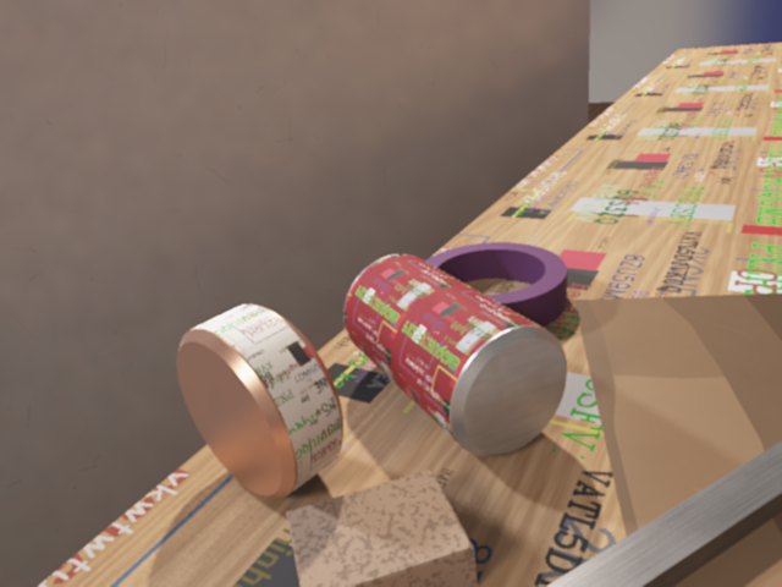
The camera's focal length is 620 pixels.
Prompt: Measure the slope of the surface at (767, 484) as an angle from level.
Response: 0 deg

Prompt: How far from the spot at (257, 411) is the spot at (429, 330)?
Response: 8.9cm

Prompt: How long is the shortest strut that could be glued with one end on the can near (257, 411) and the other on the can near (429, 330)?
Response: 4.0cm

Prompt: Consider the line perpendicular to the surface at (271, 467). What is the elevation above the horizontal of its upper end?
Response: 0 deg

